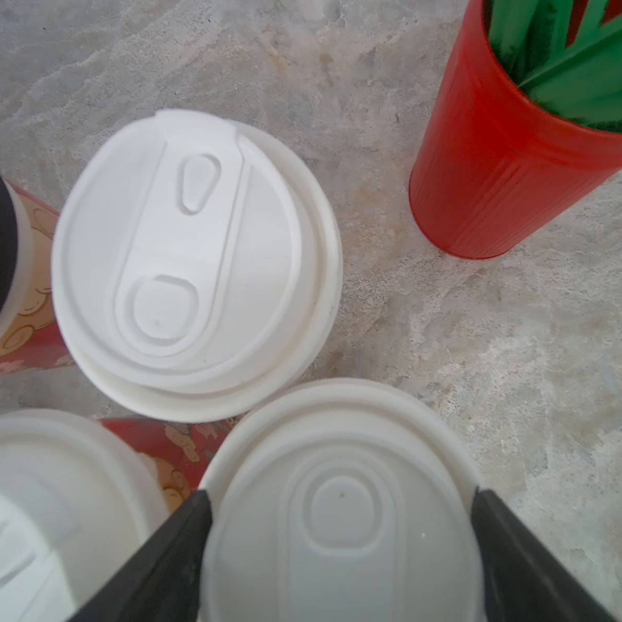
Question: After releasing the white lid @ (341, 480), which way in the camera image should the wrist move to get to the white-lidded cup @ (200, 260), right or left?
Answer: Left.

Question: Looking from the camera, where would a wedge on the white-lidded cup stop it from drifting sideways into the white lid, right or left?
Answer: Right.

